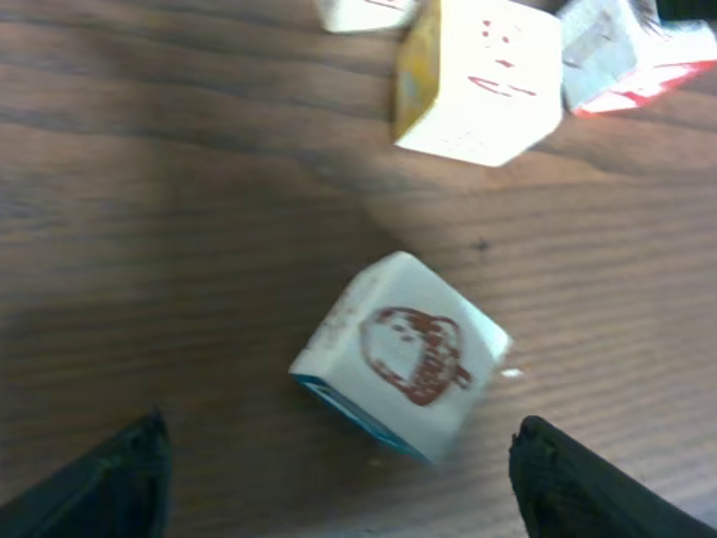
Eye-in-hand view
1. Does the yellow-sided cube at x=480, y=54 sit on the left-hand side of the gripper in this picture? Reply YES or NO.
NO
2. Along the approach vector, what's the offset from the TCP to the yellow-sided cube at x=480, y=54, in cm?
It's 5 centimeters.
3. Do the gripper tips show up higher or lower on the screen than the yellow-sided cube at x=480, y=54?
In the shot, the gripper tips appear lower than the yellow-sided cube at x=480, y=54.
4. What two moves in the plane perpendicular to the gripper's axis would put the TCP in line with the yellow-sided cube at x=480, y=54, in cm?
It's 3 centimeters right and 7 centimeters up in the gripper's frame.
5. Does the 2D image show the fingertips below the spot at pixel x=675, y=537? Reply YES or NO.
NO.
